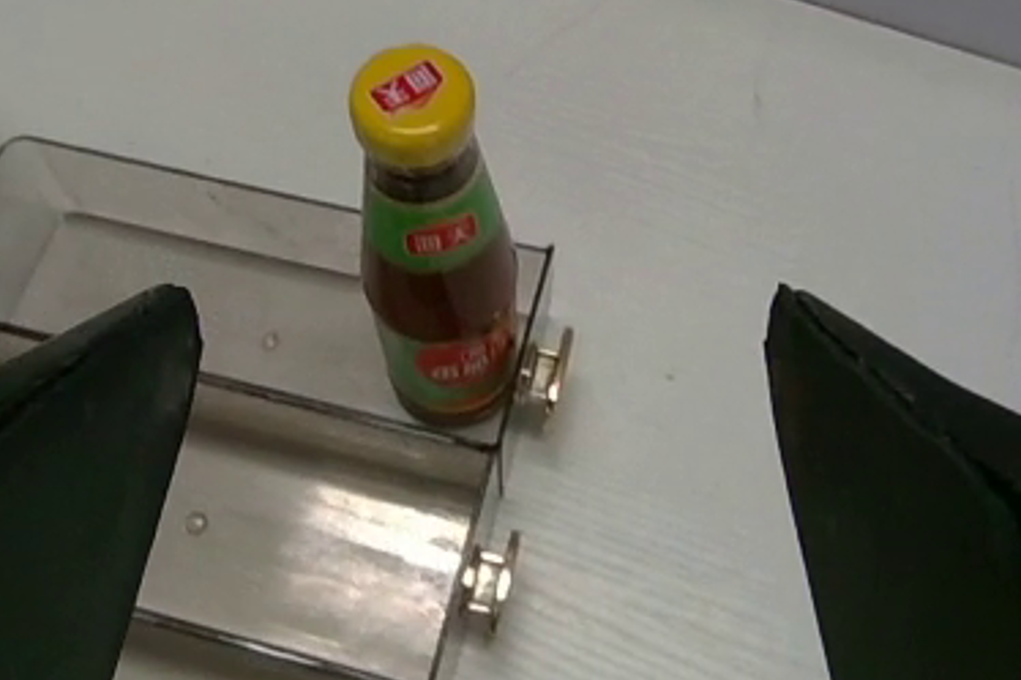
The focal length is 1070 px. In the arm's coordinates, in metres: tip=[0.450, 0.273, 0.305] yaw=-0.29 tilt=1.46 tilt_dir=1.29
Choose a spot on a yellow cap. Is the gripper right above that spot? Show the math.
Yellow cap: pixel (410, 96)
Where the gripper would land: (514, 665)
Gap right in the picture: about -0.025 m
Gap up in the picture: about 0.105 m
Picture right, in the arm's axes = (cos(yaw), sin(yaw)) = (cos(-0.29), sin(-0.29)) = (0.958, -0.286)
Picture up, in the arm's axes = (-sin(yaw), cos(yaw)) = (0.286, 0.958)
Move = gap right * picture right + gap up * picture up = -0.025 * (0.958, -0.286) + 0.105 * (0.286, 0.958) = (0.006, 0.108) m
Goal = tip + move = (0.450, 0.273) + (0.006, 0.108) = (0.456, 0.381) m
Distance to move = sqrt(0.006^2 + 0.108^2) = 0.108 m
Lined up (within 0.02 m)? 0.108 >= 0.02, so no
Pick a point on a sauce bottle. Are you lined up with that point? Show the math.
Sauce bottle: pixel (435, 241)
Where the gripper would land: (514, 665)
Gap right in the picture: about -0.022 m
Gap up in the picture: about 0.091 m
Picture right, in the arm's axes = (cos(yaw), sin(yaw)) = (cos(-0.29), sin(-0.29)) = (0.958, -0.286)
Picture up, in the arm's axes = (-sin(yaw), cos(yaw)) = (0.286, 0.958)
Move = gap right * picture right + gap up * picture up = -0.022 * (0.958, -0.286) + 0.091 * (0.286, 0.958) = (0.005, 0.093) m
Goal = tip + move = (0.450, 0.273) + (0.005, 0.093) = (0.455, 0.366) m
Distance to move = sqrt(0.005^2 + 0.093^2) = 0.093 m
Lined up (within 0.02 m)? 0.093 >= 0.02, so no
